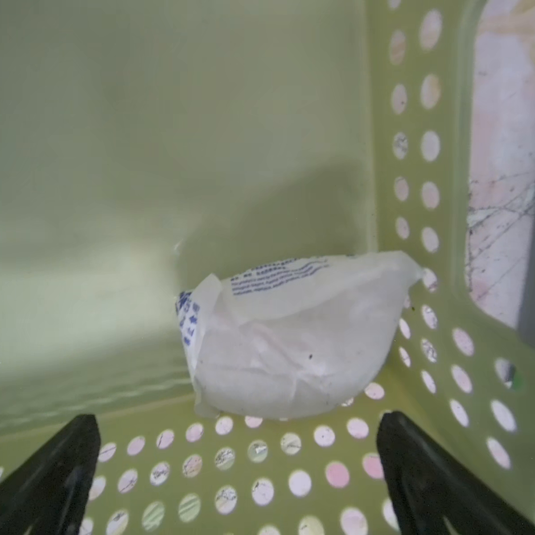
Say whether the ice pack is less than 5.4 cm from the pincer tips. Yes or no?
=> Yes.
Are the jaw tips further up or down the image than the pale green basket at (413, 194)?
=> Down.
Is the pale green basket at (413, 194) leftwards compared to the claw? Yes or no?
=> No.
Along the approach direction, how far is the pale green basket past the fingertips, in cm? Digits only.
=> 4.5
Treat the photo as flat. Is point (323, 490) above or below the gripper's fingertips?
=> Below.
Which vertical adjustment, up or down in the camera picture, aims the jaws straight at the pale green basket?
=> up
